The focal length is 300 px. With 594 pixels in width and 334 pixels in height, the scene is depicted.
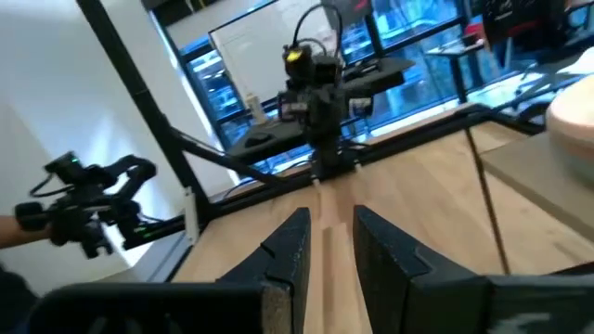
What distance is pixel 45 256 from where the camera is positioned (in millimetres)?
2694

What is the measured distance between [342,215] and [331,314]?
22.1 centimetres

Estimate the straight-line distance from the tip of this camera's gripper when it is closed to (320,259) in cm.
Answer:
37.7

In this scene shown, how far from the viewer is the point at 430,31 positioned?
3.121m

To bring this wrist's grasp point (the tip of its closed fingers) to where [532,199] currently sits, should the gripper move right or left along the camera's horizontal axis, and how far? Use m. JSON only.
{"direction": "right", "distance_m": 0.143}

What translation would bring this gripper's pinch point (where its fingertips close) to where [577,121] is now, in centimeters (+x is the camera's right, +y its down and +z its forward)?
(14.3, -4.5, 5.8)

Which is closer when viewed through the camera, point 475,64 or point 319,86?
point 319,86

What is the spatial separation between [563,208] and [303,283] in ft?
0.583

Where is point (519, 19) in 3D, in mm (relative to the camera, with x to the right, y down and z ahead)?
(1738, -1191, 2394)

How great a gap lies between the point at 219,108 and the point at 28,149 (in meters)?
1.806

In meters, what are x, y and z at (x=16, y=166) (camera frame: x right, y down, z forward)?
(-2.387, -0.012, 2.480)

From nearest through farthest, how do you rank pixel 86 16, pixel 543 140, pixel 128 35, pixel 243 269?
1. pixel 243 269
2. pixel 543 140
3. pixel 86 16
4. pixel 128 35

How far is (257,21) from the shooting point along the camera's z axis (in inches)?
124.49

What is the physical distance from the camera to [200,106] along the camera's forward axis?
355.1cm

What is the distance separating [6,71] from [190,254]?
9.505ft

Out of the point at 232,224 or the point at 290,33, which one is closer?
the point at 232,224

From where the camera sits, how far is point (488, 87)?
2828 millimetres

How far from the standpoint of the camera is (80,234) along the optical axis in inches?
27.10

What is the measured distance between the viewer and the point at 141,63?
10.759ft

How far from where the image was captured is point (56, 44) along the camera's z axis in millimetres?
2673

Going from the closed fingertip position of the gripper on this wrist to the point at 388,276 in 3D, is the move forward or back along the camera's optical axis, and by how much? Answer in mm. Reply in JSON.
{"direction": "back", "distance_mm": 38}

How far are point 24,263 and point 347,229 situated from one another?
11.358ft

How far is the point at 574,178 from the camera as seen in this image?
0.618 feet

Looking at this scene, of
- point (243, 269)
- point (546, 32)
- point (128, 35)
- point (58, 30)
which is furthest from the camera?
point (128, 35)

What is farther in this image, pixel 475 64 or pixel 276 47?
pixel 276 47

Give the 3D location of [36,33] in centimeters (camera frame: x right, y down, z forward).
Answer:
(-230.7, -116.1, 258.2)

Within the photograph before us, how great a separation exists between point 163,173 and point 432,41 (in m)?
3.216
